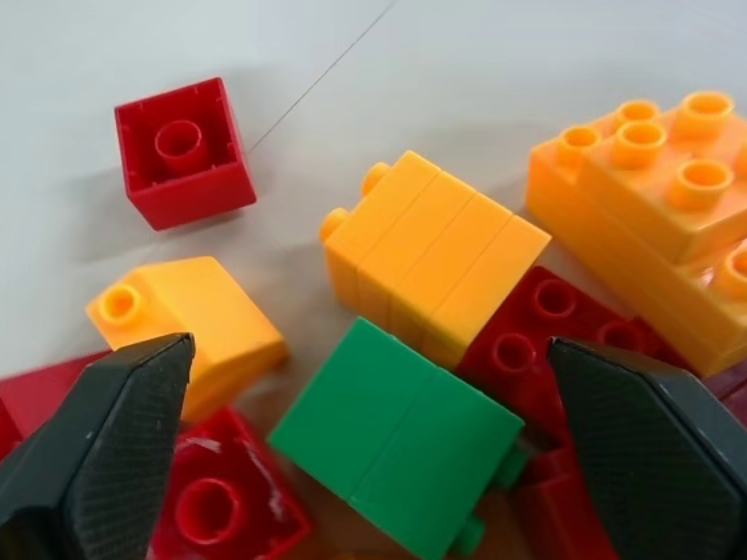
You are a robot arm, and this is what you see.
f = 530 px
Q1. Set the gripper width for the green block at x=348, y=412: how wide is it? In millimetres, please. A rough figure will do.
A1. 18 millimeters

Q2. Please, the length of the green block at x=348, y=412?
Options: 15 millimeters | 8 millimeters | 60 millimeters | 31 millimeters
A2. 31 millimeters

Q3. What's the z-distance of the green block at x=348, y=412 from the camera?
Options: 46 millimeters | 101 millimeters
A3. 101 millimeters

